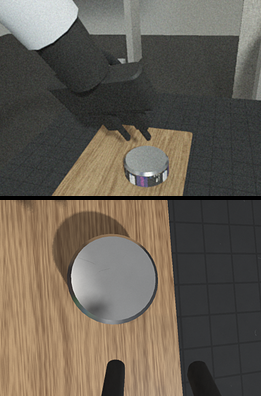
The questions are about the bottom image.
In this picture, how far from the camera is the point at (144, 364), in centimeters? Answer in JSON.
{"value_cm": 19.7}
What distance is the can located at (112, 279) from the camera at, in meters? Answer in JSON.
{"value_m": 0.160}
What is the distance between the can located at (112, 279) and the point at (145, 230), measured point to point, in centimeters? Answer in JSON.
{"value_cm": 8.4}
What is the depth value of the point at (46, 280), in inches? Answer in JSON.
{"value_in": 7.2}
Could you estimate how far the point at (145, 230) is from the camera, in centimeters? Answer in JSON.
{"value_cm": 20.6}
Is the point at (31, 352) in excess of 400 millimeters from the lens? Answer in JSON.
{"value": false}
